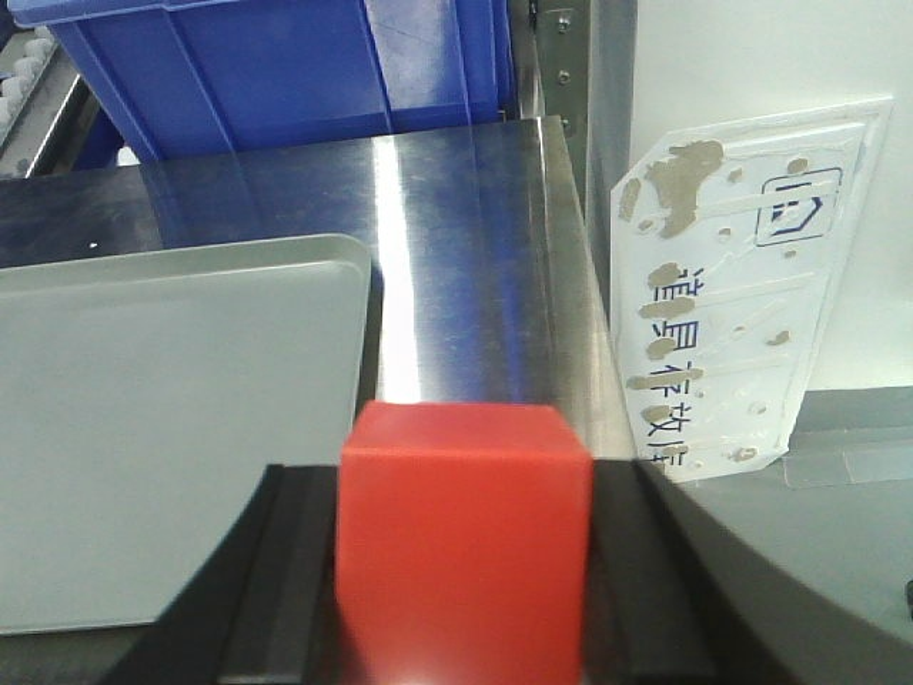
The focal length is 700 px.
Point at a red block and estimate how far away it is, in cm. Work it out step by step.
Pixel: (464, 498)
Endpoints: (337, 543), (586, 546)
Size in the image = √((586 - 337)² + (546 - 543)²) = 249 px
Actual size ≈ 3.3 cm
Distance from the camera = focal length · actual size / size in the image = 700 · 3.3 / 249 = 9.3 cm
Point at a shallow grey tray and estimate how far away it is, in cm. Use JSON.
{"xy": [163, 374], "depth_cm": 39.7}
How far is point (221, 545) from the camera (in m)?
0.09
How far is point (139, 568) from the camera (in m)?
0.32
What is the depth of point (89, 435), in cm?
37.3
